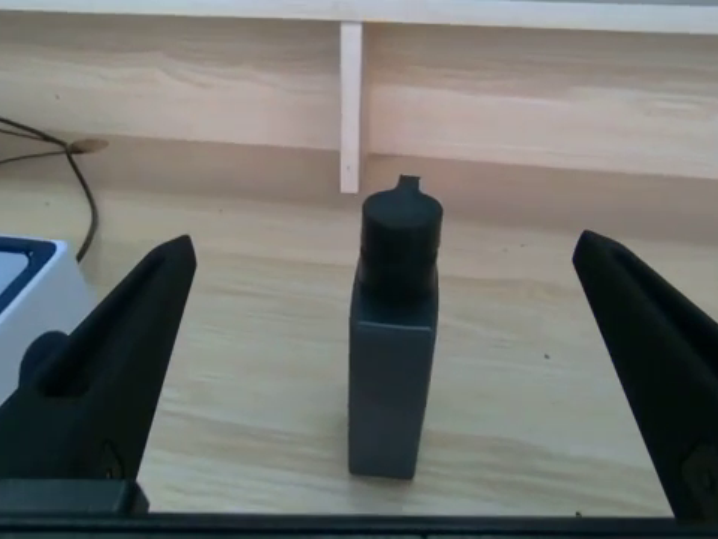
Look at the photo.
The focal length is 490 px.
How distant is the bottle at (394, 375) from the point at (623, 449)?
Best guess: 6.1 inches.
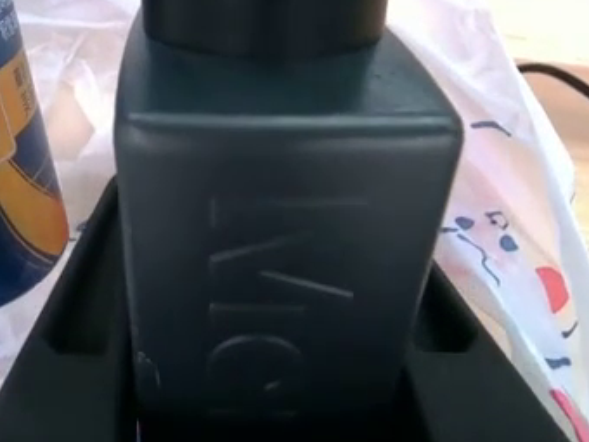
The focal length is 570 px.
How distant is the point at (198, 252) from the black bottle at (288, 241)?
Best guess: 0.4 inches.
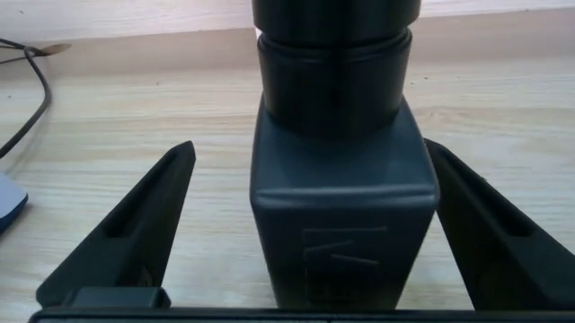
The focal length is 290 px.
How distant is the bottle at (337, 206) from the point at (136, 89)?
Best guess: 12.7 inches.
